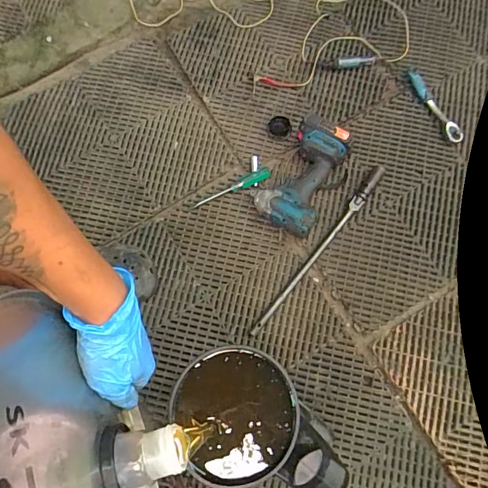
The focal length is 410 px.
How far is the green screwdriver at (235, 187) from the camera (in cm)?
89.1
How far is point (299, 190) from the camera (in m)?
0.815
